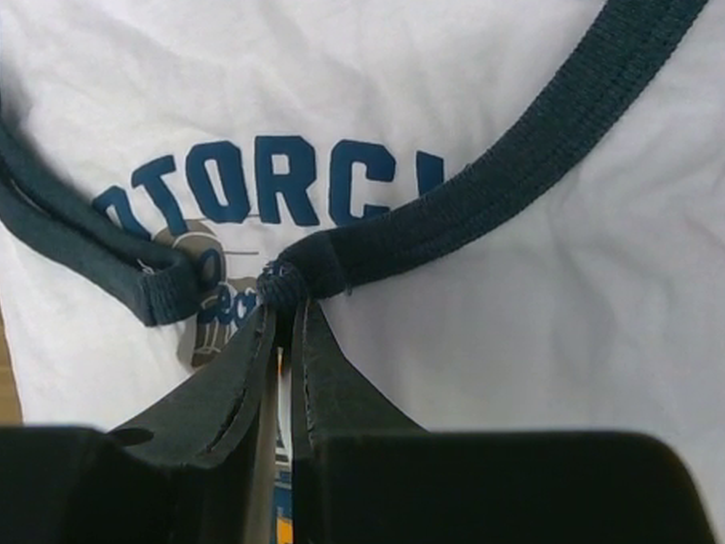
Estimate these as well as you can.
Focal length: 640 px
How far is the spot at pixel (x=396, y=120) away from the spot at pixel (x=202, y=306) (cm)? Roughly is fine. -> 8 centimetres
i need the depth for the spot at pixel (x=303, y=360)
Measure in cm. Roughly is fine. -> 11 centimetres
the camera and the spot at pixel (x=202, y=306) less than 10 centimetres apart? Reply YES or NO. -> NO
